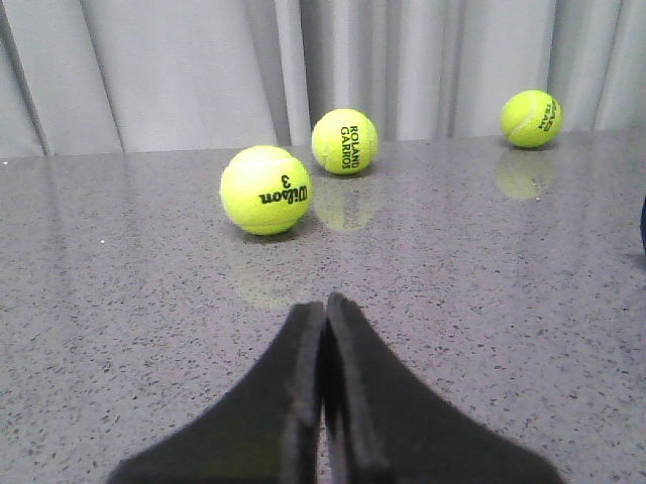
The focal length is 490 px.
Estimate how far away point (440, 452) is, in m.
0.06
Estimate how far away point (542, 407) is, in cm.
20.9
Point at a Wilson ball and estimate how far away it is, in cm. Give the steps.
Location: (264, 191)
Endpoints: (219, 190), (312, 190)
Apparent span = 312 - 219 = 93 px
Real span ≈ 6.8 cm
Depth = focal length × real span / apparent span = 490 × 6.8 / 93 = 35.8 cm
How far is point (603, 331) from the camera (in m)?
0.26
